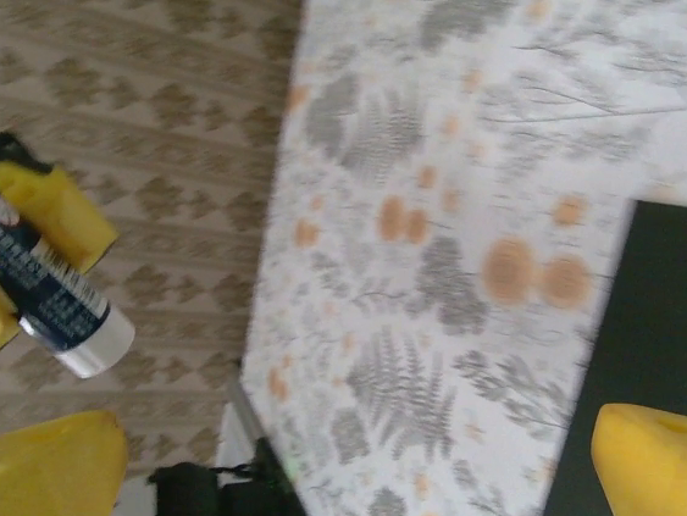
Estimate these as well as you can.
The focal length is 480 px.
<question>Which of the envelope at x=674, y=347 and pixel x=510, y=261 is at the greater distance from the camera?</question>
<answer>pixel x=510, y=261</answer>
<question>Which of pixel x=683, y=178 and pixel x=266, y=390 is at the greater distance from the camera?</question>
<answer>pixel x=266, y=390</answer>
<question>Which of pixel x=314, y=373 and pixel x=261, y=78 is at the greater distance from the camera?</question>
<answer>pixel x=261, y=78</answer>
